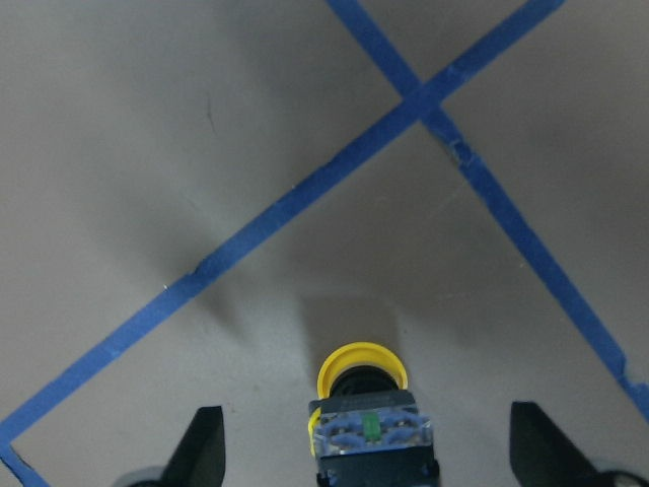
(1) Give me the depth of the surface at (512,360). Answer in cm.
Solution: 20.6 centimetres
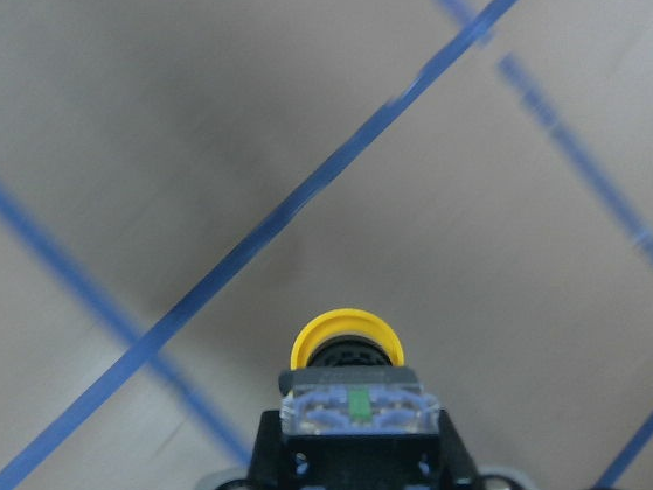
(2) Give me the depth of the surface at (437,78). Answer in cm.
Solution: 30.5 centimetres
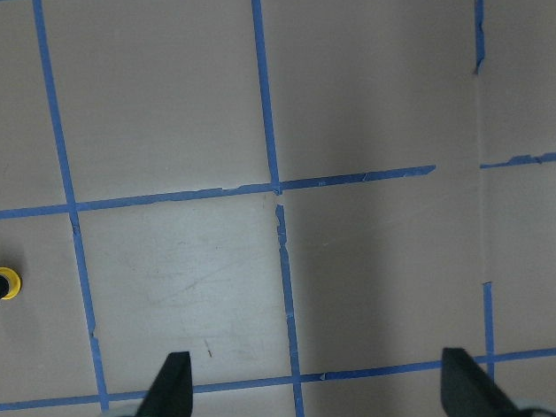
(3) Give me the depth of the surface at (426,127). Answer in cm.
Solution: 47.0 centimetres
